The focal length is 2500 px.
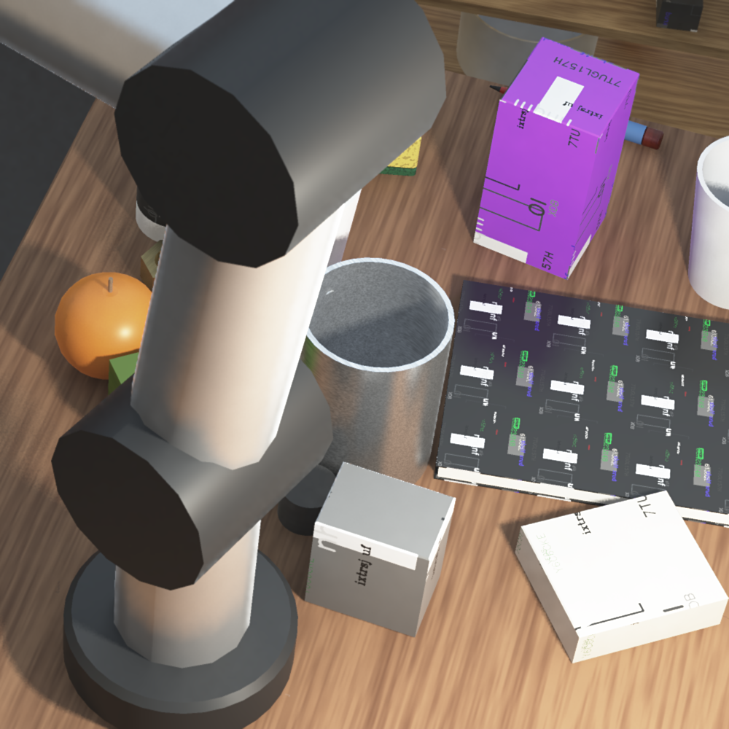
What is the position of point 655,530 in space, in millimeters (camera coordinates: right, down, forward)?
(160, 91, 1375)

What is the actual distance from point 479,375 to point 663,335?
0.392 feet

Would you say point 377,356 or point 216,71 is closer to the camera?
point 216,71

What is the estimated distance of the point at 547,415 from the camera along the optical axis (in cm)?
144.2

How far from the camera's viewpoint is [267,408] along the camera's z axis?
113.0cm

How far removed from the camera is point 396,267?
1.376 m

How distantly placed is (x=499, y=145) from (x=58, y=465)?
16.35 inches

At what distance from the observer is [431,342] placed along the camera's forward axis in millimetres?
1393

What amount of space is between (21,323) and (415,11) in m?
0.527

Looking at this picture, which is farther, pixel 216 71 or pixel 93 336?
pixel 93 336

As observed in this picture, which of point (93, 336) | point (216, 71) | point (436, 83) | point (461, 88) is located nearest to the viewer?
point (216, 71)

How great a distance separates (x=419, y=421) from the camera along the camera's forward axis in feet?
4.485

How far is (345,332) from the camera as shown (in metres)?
1.414

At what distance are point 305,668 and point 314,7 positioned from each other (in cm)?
45.2

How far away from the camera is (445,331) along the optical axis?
136.2 cm

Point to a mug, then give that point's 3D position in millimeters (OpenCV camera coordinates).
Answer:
[380, 334], at (9, -17, 1417)

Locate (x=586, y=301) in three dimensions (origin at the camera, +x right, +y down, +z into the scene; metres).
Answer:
(0.134, -0.038, 1.507)

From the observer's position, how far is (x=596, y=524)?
137.4 centimetres
